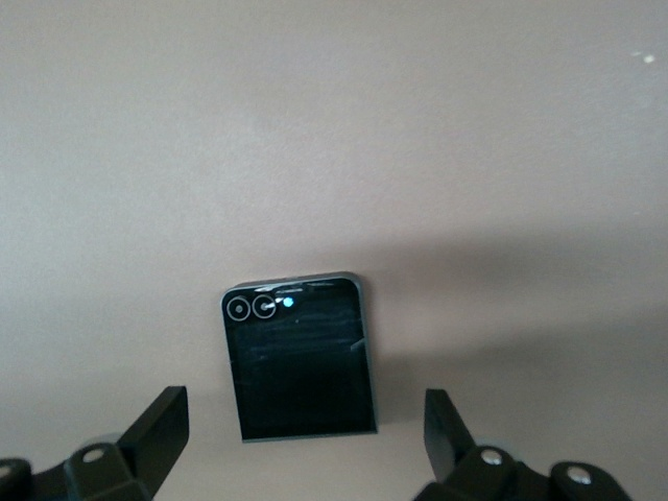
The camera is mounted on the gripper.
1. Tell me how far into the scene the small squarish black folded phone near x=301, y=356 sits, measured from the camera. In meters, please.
0.210 meters
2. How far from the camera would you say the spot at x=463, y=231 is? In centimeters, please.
20.3 centimeters
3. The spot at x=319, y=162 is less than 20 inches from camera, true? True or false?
true
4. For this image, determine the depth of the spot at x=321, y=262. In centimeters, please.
21.2 centimeters
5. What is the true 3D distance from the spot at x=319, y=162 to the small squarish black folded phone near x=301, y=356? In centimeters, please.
10.1 centimeters
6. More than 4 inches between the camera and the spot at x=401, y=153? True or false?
true
